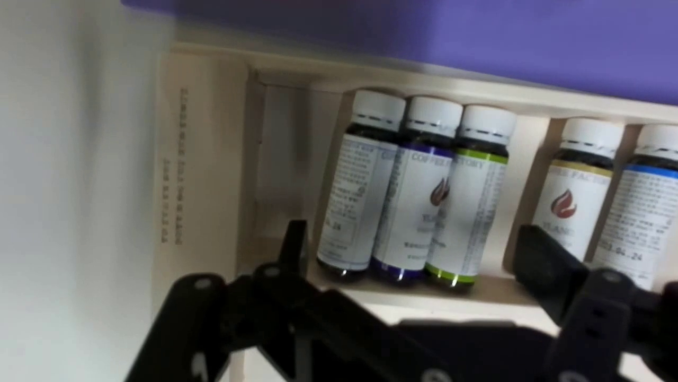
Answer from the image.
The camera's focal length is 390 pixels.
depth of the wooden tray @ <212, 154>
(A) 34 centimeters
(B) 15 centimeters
B
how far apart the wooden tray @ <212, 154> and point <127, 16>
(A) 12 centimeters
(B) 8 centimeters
B
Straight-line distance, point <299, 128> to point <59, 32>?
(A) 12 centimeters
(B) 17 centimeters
A
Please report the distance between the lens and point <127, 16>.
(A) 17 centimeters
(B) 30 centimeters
A
